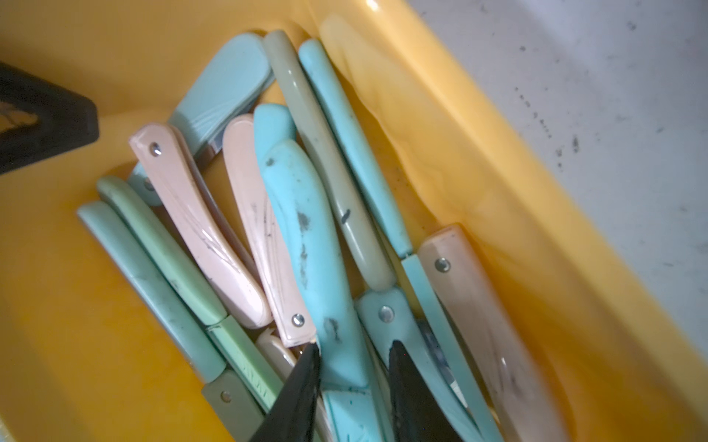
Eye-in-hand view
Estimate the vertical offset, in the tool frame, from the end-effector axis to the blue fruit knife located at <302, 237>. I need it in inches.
1.7 in up
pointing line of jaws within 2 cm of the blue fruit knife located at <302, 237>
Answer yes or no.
no
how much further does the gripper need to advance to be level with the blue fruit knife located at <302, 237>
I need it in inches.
0.4 in
